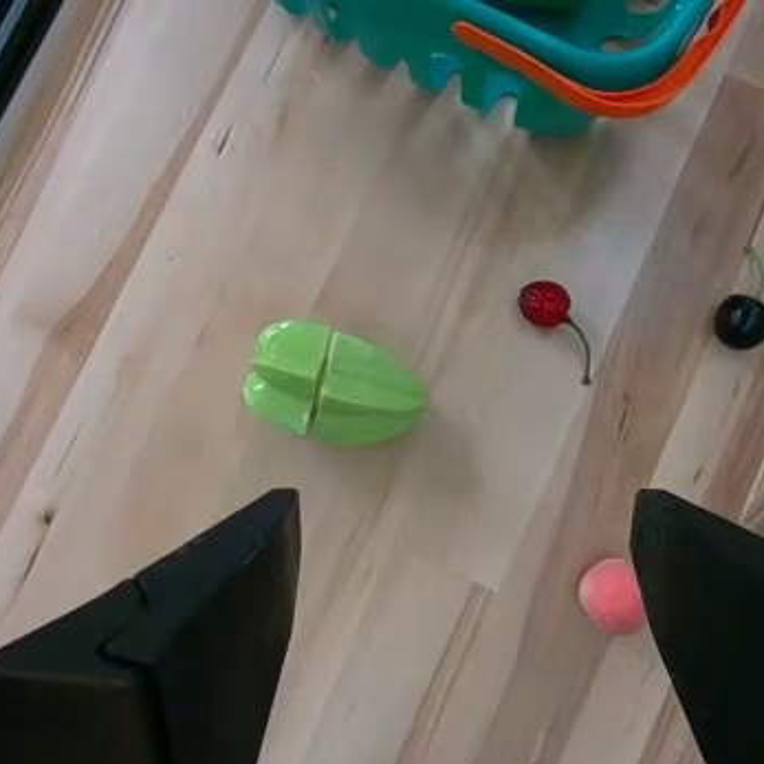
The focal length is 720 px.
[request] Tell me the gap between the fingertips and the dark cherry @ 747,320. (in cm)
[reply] 25.7 cm
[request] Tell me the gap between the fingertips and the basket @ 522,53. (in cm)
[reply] 22.9 cm
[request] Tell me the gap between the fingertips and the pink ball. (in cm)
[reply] 21.5 cm
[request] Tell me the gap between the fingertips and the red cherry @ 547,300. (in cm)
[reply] 23.0 cm
